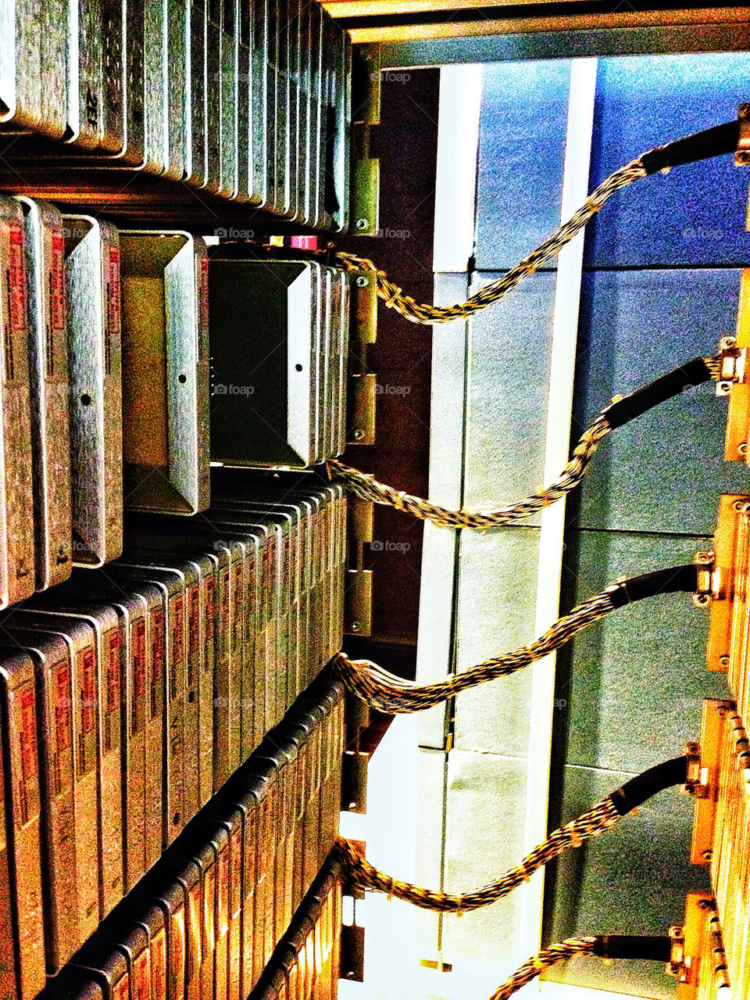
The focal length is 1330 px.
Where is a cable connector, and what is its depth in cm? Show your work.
Position in the image: (658, 391)
Edge pixels: (605, 419), (716, 361)
Size in the image = sqrt((716 - 605)**2 + (419 - 361)**2) = 125 px
Real size ~ 10.5 cm
Depth = focal length * real size / size in the image = 1330 * 10.5 / 125 = 111.7 cm
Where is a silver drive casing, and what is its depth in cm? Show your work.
Position in the image: (48, 393)
Edge pixels: (39, 201), (54, 582)
Size in the image = sqrt((54 - 39)**2 + (582 - 201)**2) = 381 px
Real size ~ 21.1 cm
Depth = focal length * real size / size in the image = 1330 * 21.1 / 381 = 73.7 cm
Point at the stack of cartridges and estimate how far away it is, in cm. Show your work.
Position in the image: (276, 360)
Edge pixels: (275, 260), (279, 464)
Size in the image = sqrt((279 - 275)**2 + (464 - 260)**2) = 204 px
Real size ~ 15.4 cm
Depth = focal length * real size / size in the image = 1330 * 15.4 / 204 = 100.4 cm
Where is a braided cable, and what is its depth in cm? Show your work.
Position in the image: (509, 276)
Edge pixels: (390, 306), (644, 174)
Size in the image = sqrt((644 - 390)**2 + (306 - 174)**2) = 286 px
Real size ~ 23.7 cm
Depth = focal length * real size / size in the image = 1330 * 23.7 / 286 = 110.2 cm
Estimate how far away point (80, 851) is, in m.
0.761
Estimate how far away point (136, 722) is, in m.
0.803
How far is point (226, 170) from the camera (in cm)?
87.3
